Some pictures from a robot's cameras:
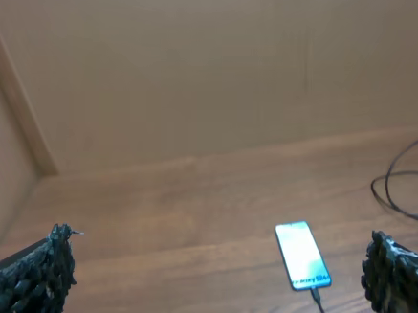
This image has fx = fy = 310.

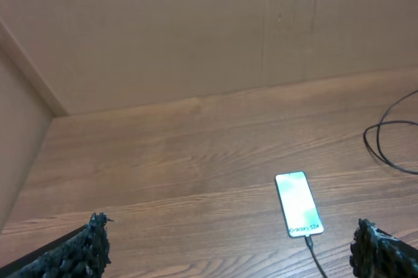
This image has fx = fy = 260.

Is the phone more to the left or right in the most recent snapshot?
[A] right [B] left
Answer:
[A] right
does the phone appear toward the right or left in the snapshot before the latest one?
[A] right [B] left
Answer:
[A] right
